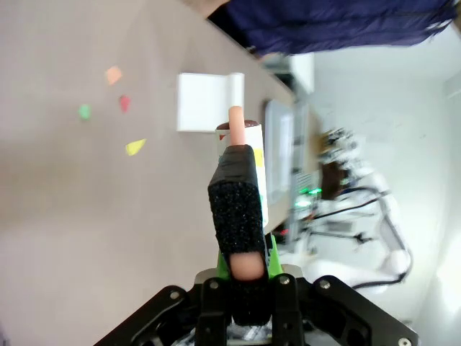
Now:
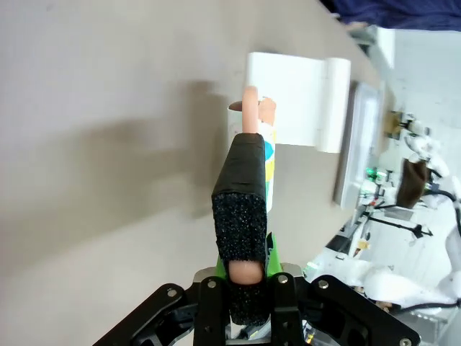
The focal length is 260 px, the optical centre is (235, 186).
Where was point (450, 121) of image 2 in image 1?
[377, 135]
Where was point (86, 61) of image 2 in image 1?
[91, 72]
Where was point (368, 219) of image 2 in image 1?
[309, 234]
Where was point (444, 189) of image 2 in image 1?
[365, 184]
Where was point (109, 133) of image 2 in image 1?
[100, 114]
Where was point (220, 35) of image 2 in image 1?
[160, 64]
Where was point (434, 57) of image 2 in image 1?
[358, 78]
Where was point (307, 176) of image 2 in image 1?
hidden
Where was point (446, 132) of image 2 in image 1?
[374, 146]
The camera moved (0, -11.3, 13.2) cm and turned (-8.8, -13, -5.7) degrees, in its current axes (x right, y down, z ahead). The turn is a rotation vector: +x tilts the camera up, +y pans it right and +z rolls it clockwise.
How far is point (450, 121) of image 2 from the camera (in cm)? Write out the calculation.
Same point in image 1: (377, 135)
Lens distortion: too large to triangulate
Depth by eye ≈ 263.4 cm
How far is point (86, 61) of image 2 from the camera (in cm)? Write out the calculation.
Same point in image 1: (91, 72)
Lens distortion: too large to triangulate
Depth by eye ≈ 14.0 cm
